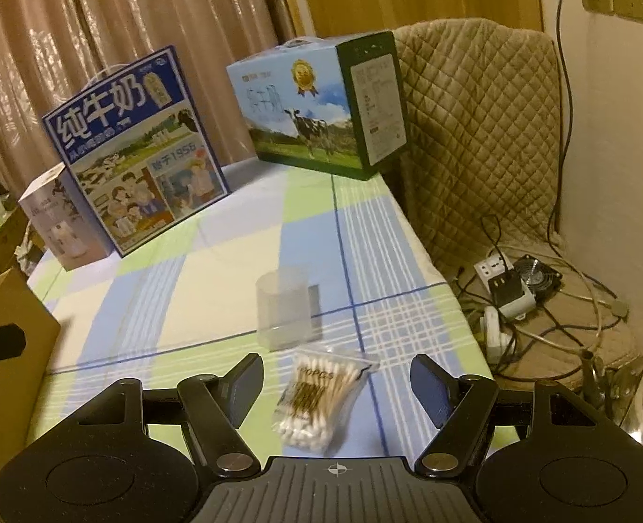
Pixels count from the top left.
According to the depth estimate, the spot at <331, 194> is 49.9 cm from the camera.
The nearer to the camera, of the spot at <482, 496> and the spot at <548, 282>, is the spot at <482, 496>.
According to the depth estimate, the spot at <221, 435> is 6.5 cm from the camera.
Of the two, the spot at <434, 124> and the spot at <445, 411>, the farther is the spot at <434, 124>.
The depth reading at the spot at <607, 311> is 54.7 cm.
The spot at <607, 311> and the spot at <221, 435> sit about 78.5 cm from each other.
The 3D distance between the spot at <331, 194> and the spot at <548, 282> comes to 49.4 cm.
